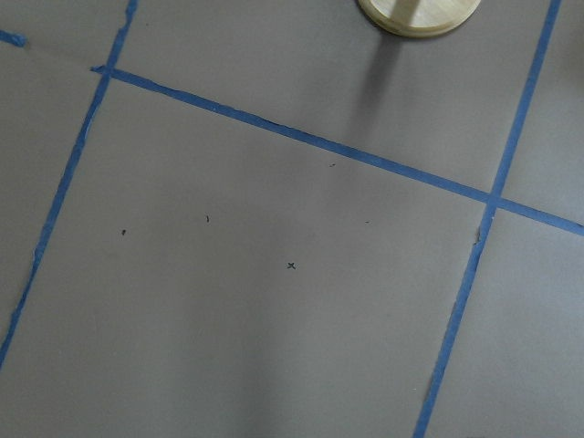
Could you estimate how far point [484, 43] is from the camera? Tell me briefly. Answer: Its depth is about 42.0 cm.
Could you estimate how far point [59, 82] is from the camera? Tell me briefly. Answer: Its depth is about 42.2 cm.
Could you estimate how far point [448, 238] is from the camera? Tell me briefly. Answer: Its depth is about 41.0 cm.
